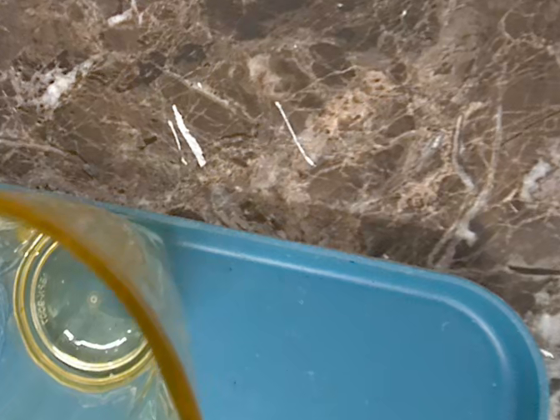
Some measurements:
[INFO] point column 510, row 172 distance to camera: 23.3 cm
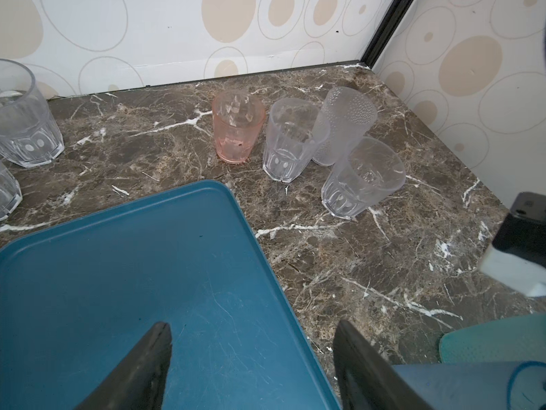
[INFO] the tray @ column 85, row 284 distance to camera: 22.5 cm
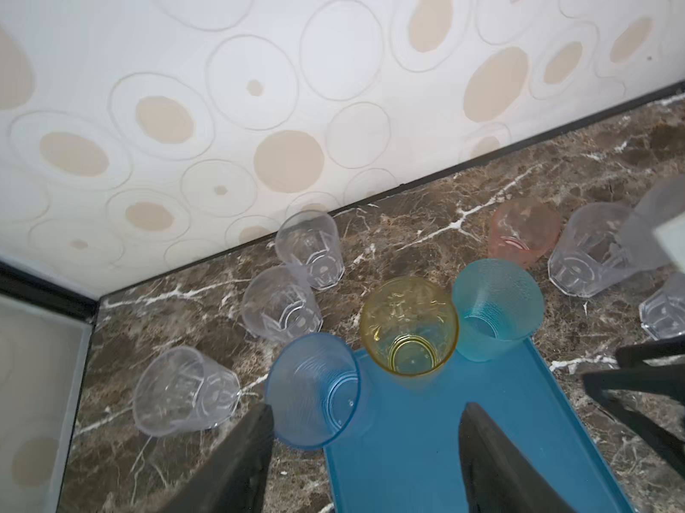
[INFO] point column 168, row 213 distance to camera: 46.4 cm
